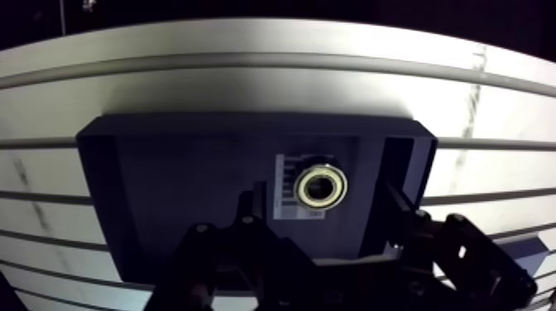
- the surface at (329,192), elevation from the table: 0.016 m
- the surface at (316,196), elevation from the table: 0.016 m
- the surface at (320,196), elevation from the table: 0.016 m
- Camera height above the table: 0.179 m
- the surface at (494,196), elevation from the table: 0.000 m
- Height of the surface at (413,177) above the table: 0.028 m
